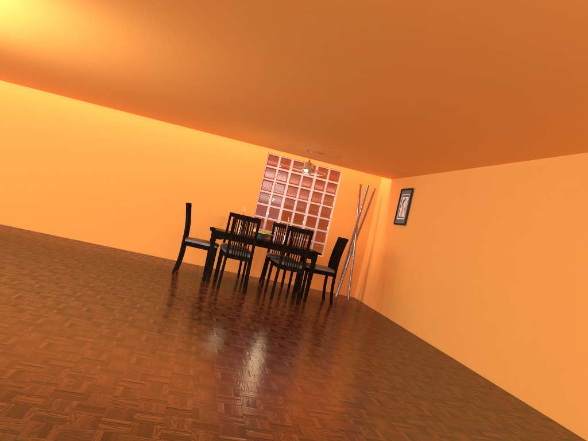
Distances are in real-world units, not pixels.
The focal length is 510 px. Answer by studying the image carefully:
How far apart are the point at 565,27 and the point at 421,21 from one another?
0.51 meters

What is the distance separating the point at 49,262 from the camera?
4588mm

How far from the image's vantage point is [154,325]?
3.21 meters

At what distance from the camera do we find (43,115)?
6.50 metres

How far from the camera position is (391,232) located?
6.47 metres

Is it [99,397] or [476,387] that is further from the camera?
[476,387]

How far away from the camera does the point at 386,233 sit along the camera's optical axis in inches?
260

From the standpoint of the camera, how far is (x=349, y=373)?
314cm

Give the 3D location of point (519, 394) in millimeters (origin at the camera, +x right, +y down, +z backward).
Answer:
(1542, 1185, -3475)

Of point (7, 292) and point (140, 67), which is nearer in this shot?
point (7, 292)

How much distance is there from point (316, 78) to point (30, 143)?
15.9 ft

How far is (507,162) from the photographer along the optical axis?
4.20 meters

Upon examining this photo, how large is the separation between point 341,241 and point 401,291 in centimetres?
92

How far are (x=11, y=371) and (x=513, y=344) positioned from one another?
3.17 m

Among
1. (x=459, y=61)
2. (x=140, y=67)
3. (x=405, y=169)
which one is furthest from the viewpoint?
(x=405, y=169)

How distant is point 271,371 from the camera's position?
2.80m

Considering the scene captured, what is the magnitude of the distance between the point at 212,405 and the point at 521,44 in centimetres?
193

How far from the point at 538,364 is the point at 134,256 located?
4629mm

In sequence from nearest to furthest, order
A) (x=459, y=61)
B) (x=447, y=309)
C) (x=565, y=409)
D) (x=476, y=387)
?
1. (x=459, y=61)
2. (x=565, y=409)
3. (x=476, y=387)
4. (x=447, y=309)

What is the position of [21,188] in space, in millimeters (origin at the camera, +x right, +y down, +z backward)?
(-3468, -406, -6482)

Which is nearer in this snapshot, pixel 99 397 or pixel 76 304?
pixel 99 397

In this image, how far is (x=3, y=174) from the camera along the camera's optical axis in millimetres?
6441

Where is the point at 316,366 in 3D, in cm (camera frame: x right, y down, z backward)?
(14, 90, -314)
